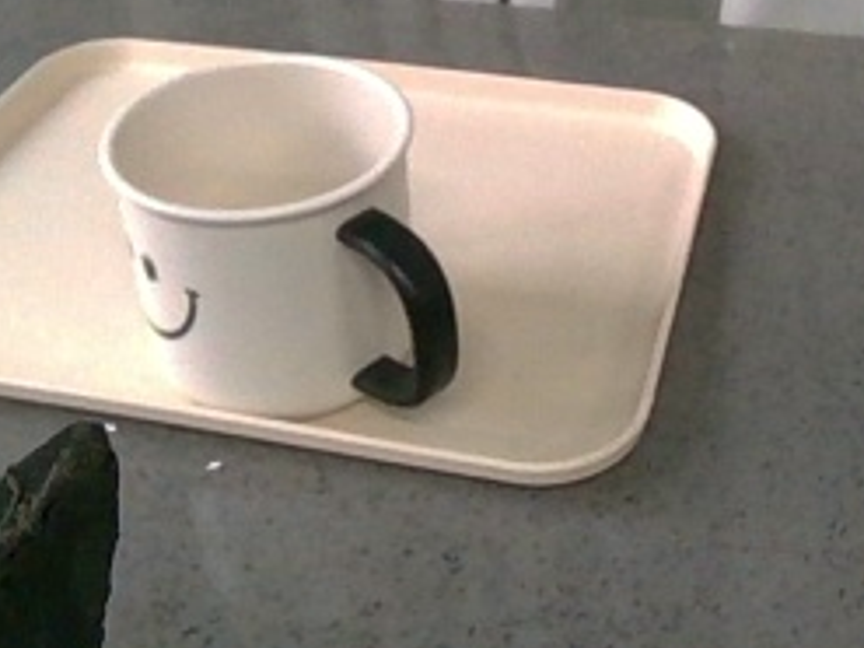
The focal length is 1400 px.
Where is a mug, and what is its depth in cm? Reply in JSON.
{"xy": [281, 271], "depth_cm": 40.2}
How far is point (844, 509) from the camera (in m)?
0.411
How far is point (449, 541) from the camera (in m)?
0.401
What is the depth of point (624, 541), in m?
0.401
